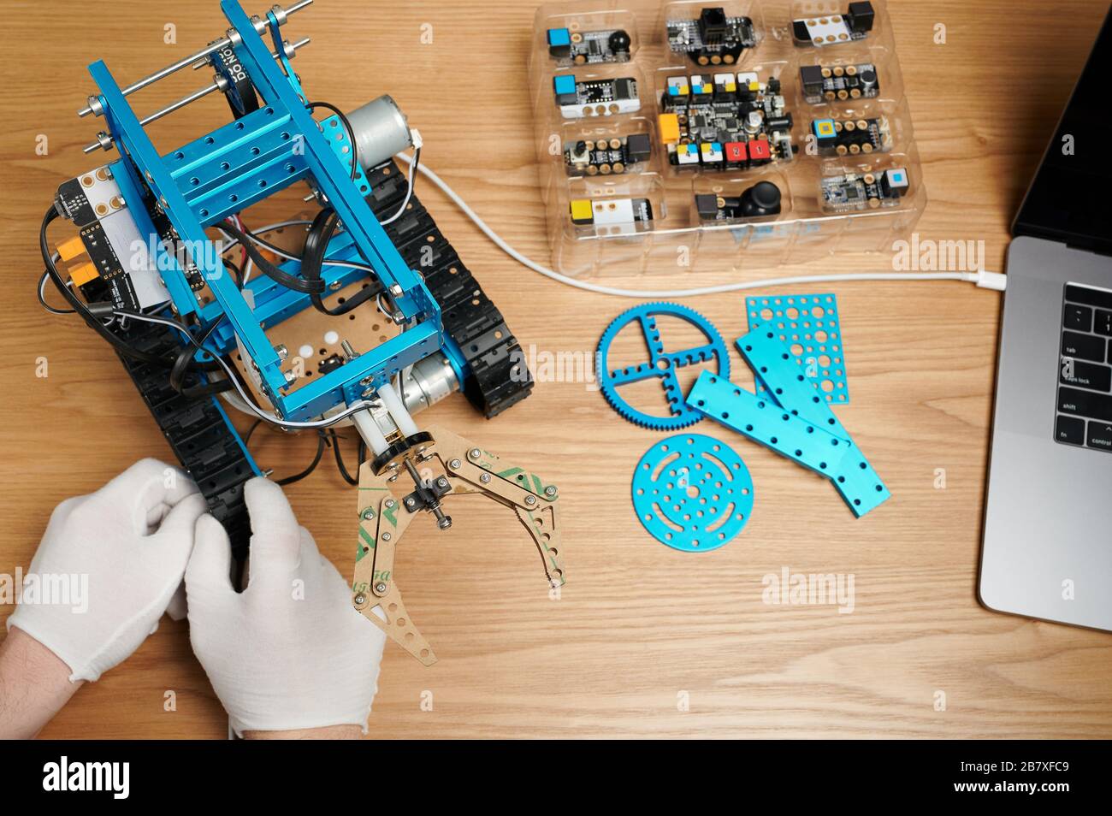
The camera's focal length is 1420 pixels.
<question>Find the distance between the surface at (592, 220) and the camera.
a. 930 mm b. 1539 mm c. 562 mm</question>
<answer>a.</answer>
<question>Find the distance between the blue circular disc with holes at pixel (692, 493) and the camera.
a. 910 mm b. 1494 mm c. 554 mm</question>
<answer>a.</answer>
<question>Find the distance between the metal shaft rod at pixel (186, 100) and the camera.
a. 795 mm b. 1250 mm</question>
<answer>a.</answer>
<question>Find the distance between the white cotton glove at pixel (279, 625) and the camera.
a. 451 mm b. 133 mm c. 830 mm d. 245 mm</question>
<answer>c.</answer>
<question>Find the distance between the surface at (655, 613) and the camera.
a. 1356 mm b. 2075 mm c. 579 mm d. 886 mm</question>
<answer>d.</answer>
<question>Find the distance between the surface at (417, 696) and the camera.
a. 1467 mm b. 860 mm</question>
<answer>b.</answer>
